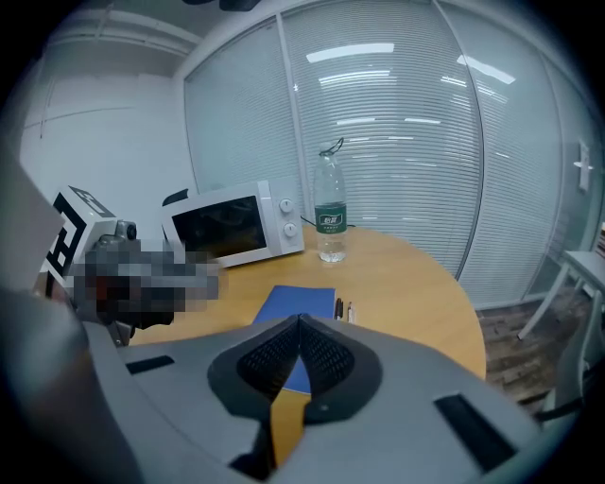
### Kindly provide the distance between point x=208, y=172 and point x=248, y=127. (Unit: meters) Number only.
0.548

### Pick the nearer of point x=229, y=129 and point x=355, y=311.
point x=355, y=311

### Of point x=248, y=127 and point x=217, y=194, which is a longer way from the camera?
point x=248, y=127

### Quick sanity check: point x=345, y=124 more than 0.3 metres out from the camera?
Yes

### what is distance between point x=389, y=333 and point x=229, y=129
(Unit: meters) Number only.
1.378

